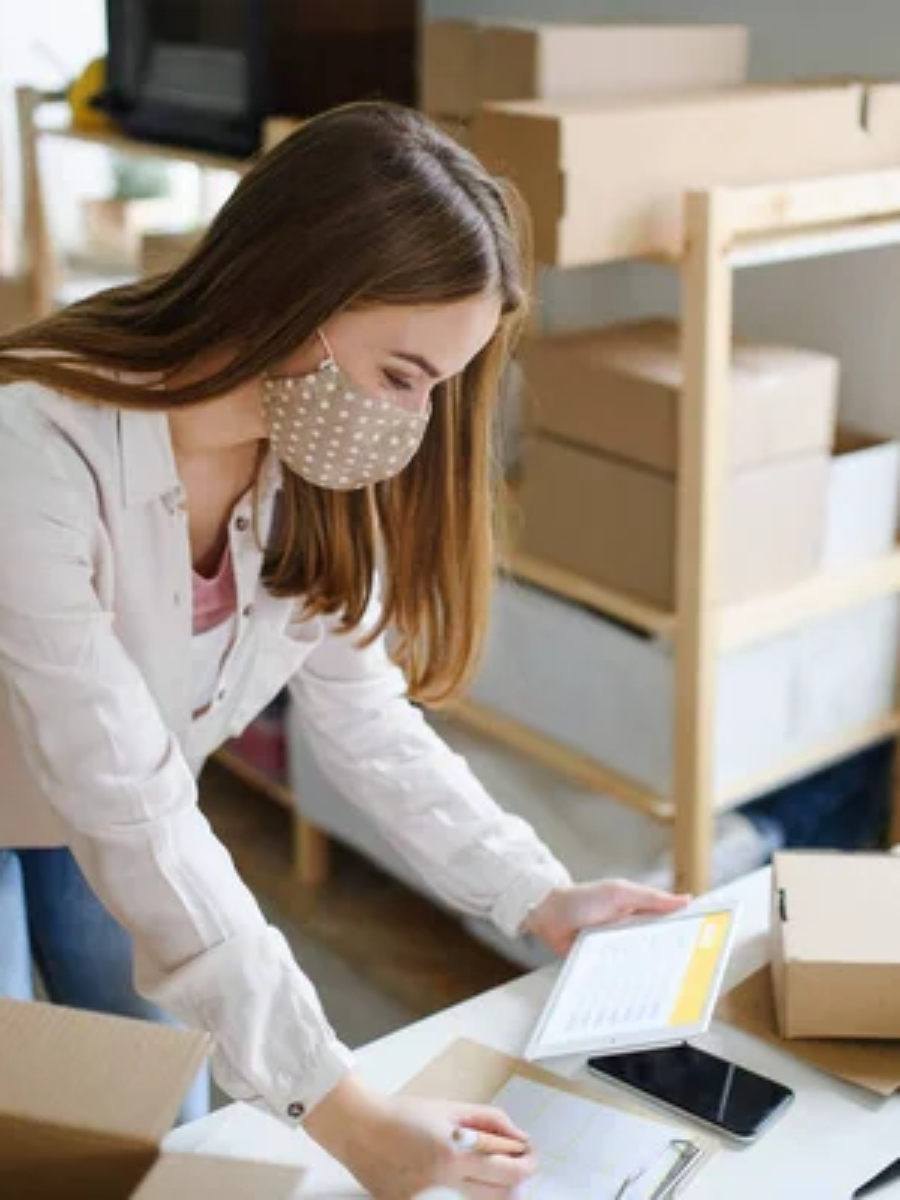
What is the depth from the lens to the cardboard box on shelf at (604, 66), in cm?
191.2
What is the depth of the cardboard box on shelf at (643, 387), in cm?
186.9
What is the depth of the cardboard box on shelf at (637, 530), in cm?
190.9
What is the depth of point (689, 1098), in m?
1.160
